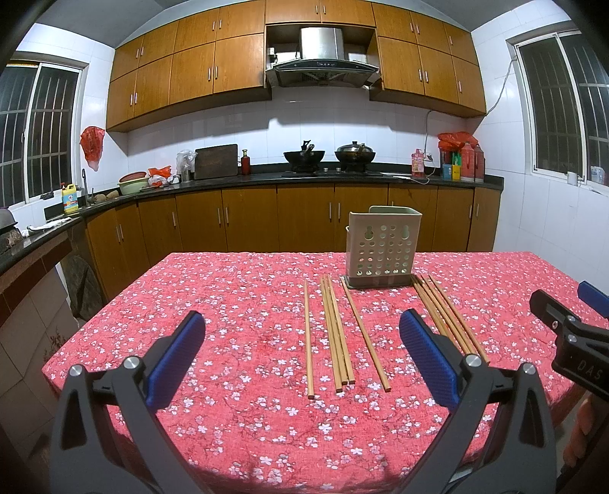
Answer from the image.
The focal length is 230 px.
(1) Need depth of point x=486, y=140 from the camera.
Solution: 152.1cm.
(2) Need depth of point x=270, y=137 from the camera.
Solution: 186.2cm.
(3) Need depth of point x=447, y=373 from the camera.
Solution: 6.4cm.
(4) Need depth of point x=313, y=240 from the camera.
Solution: 159.4cm.
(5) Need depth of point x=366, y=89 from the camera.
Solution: 171.0cm.
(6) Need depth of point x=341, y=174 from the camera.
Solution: 153.7cm.
